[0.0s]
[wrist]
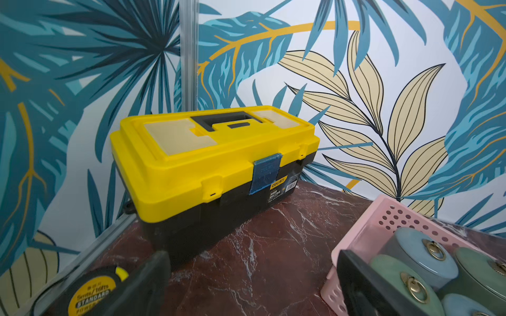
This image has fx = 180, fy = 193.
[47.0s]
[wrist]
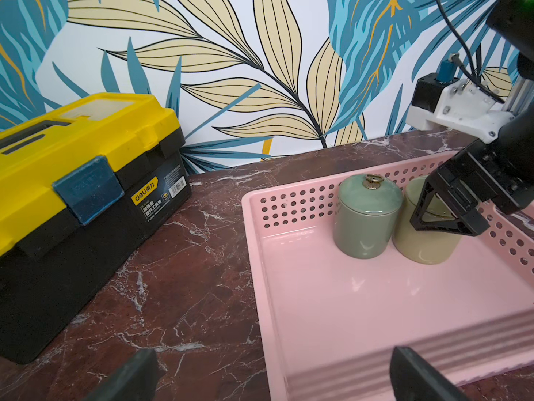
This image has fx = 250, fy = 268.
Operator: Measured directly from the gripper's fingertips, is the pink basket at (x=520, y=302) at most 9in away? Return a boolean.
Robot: false
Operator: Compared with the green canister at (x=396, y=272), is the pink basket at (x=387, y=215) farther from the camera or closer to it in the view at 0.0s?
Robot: farther
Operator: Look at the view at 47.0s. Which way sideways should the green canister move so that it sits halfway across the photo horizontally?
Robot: left
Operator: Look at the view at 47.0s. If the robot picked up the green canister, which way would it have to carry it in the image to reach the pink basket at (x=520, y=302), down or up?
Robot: down
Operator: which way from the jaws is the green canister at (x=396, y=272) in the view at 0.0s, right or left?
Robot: right
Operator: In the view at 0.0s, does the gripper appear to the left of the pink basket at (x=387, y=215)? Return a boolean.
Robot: true
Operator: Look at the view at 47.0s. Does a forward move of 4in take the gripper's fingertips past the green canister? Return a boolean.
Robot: false
